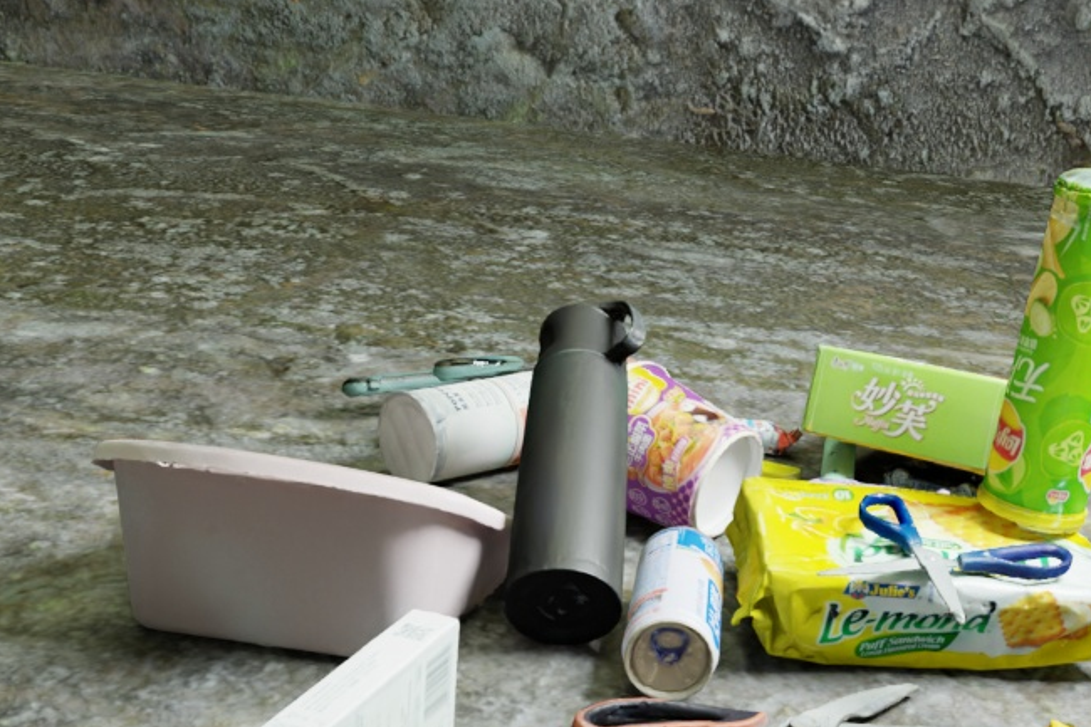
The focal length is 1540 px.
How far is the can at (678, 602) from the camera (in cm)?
89.0
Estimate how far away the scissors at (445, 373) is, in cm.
121.4
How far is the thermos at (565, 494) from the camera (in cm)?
94.6
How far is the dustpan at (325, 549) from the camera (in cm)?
89.7
